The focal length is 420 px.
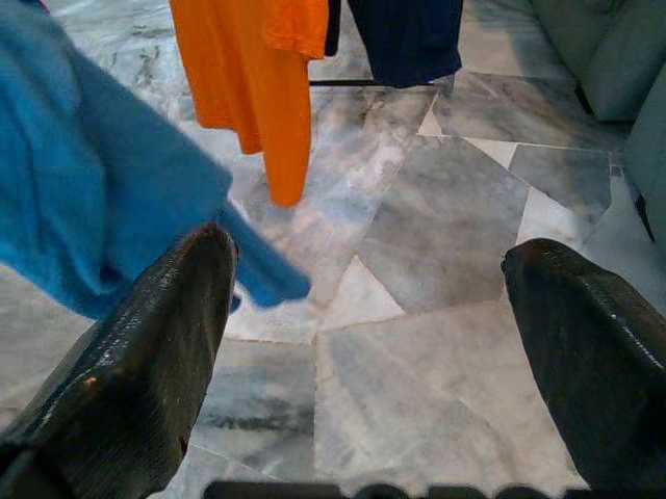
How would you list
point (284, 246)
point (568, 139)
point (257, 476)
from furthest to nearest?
point (568, 139) > point (284, 246) > point (257, 476)

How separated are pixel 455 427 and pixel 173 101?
1.057 metres

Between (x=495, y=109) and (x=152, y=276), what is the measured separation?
1161 mm

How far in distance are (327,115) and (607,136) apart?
0.682 metres

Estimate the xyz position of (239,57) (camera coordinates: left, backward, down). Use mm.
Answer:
(153, -683, -308)

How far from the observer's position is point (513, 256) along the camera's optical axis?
3.94 inches

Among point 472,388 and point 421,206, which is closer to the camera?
point 472,388

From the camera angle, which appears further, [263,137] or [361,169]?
[361,169]

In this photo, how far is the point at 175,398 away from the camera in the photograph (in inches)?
2.66

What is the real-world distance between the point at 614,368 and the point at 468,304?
742mm

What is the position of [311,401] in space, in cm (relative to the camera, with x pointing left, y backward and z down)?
(3.6, -67.6, 25.1)

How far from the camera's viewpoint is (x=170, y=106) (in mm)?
1140

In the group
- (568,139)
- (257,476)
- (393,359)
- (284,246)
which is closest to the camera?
(257,476)

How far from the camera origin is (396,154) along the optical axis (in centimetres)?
100.0

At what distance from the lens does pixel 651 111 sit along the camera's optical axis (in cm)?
80.6

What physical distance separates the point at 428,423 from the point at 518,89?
35.94 inches

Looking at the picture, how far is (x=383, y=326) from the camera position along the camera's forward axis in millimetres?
752

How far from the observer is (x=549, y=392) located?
0.085 meters

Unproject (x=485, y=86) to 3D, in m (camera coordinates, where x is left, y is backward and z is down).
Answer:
(-0.413, -1.138, -0.434)

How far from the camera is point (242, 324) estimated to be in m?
0.760

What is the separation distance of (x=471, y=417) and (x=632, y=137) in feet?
2.207

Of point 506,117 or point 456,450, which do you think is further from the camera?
point 506,117

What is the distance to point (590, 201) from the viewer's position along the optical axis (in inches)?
35.23
